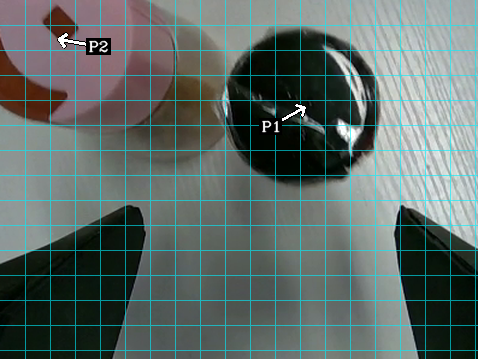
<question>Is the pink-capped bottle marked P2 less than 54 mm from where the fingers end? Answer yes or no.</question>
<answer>no</answer>
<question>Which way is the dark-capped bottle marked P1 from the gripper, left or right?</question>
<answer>Right, no doubt.</answer>
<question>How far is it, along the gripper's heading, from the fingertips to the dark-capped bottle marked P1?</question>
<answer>Around 5 mm forward.</answer>
